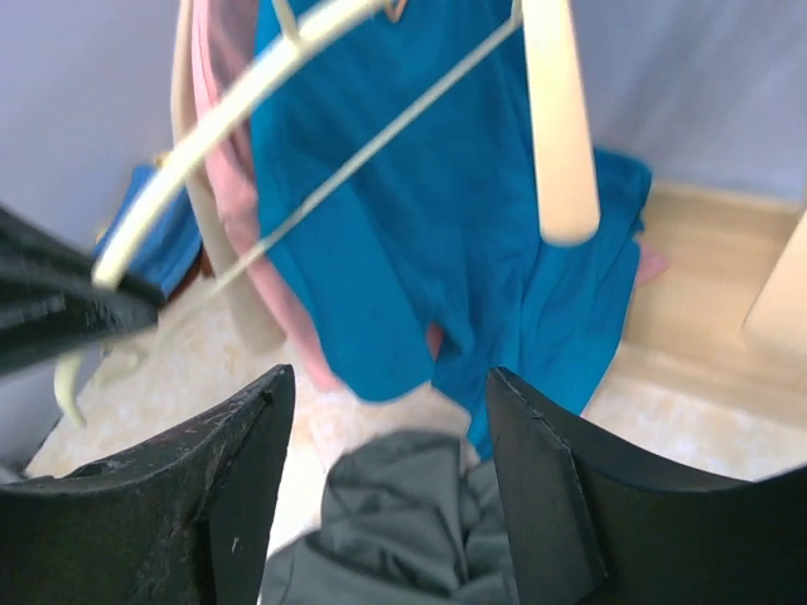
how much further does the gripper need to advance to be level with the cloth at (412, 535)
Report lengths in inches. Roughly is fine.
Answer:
2 inches
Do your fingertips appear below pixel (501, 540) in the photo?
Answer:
No
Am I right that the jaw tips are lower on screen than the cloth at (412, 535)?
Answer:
No
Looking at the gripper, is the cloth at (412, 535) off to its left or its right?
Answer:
Right
